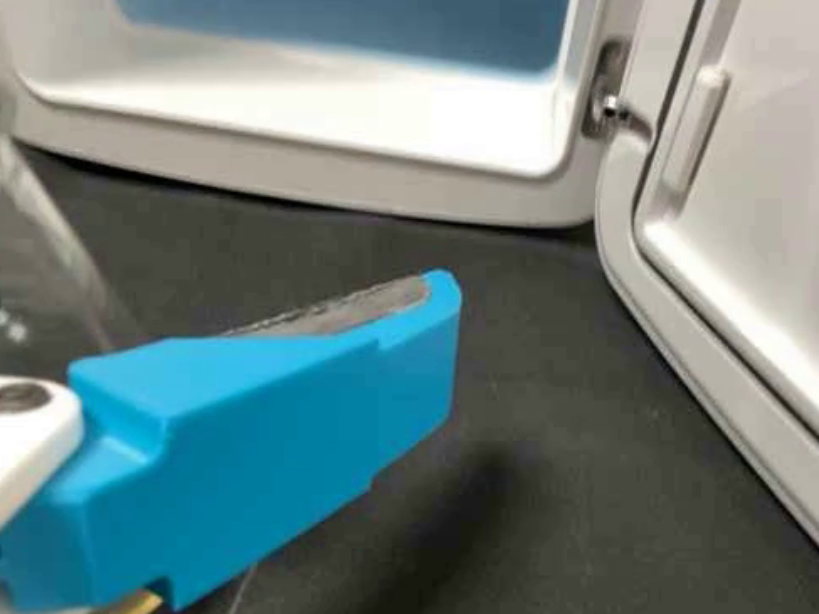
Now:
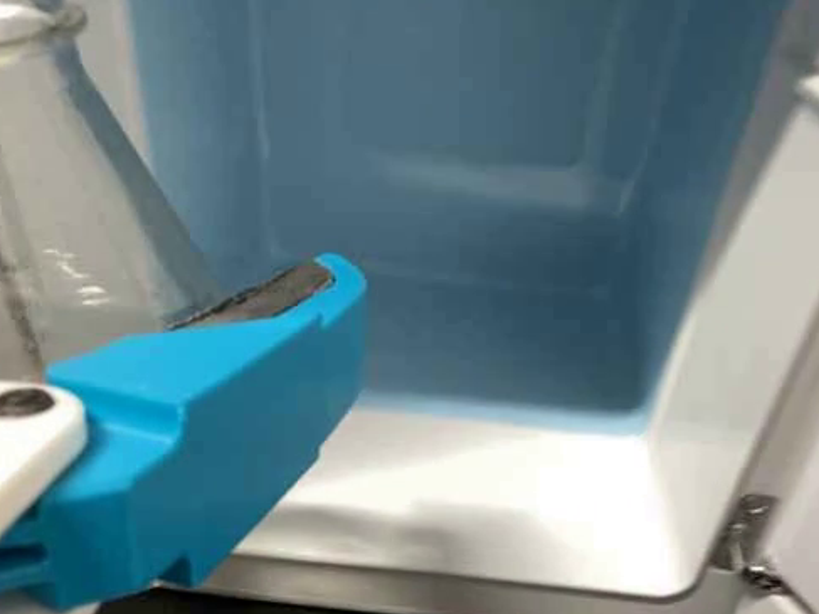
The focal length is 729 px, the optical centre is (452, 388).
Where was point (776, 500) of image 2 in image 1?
[627, 44]
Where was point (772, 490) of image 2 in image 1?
[626, 28]
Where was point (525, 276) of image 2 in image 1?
out of view
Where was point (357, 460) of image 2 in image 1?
[277, 82]
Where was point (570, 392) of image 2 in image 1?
[493, 60]
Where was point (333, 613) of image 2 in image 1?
[246, 200]
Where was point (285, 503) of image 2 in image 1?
[203, 99]
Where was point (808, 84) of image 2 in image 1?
out of view
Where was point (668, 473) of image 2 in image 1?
[562, 91]
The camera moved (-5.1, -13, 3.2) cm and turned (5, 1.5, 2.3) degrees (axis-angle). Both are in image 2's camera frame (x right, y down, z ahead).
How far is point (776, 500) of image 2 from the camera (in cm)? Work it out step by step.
Match in image 1: (627, 44)
Lens distortion: small
With the camera's turn undone = (627, 44) rotated by (-5, -1.5, -2.3) degrees = (589, 115)
Disparity in y = 115 - 500 = -385 px
Pixels from centre = 115 - 388 = -273 px
Depth = (focal length · move down - pixels from centre · move ahead) / disparity = (729 · (-13) - (-273) · 3.2) / (-385) = (-9477 - (-873.6)) / (-385) = -8603.4 / (-385) = 22.3 cm
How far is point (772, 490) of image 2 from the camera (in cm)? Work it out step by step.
Match in image 1: (626, 28)
Lens distortion: small
With the camera's turn undone = (626, 28) rotated by (-5, -1.5, -2.3) degrees = (587, 100)
Disparity in y = 100 - 490 = -390 px
Pixels from centre = 100 - 388 = -288 px
Depth = (focal length · move down - pixels from centre · move ahead) / disparity = (729 · (-13) - (-288) · 3.2) / (-390) = (-9477 - (-921.6)) / (-390) = -8555.4 / (-390) = 21.9 cm
